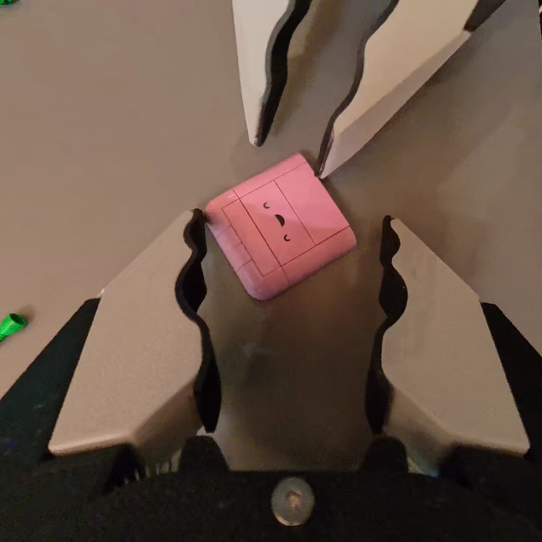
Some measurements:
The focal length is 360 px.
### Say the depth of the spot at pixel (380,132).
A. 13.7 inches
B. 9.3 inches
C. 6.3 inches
C.

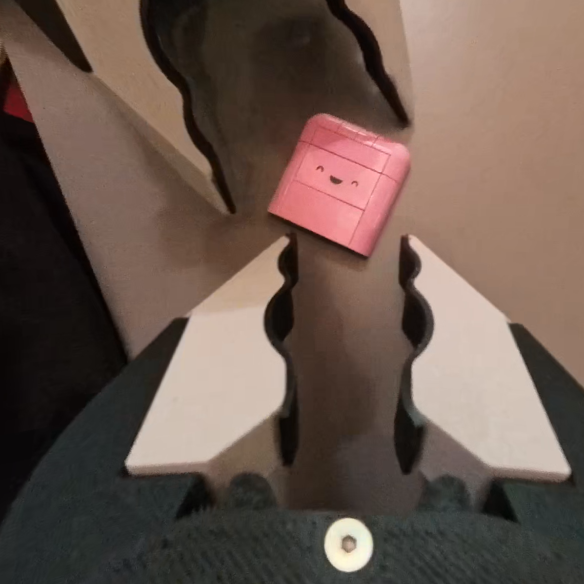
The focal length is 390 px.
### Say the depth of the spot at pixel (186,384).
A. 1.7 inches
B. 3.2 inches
B.

